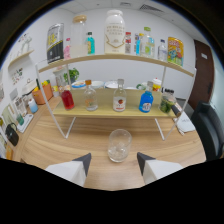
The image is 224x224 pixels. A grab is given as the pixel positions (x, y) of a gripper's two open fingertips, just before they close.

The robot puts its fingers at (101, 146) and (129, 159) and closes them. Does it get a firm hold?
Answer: No

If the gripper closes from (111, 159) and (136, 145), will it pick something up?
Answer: No

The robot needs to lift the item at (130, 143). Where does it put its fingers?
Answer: [[105, 141], [134, 145]]

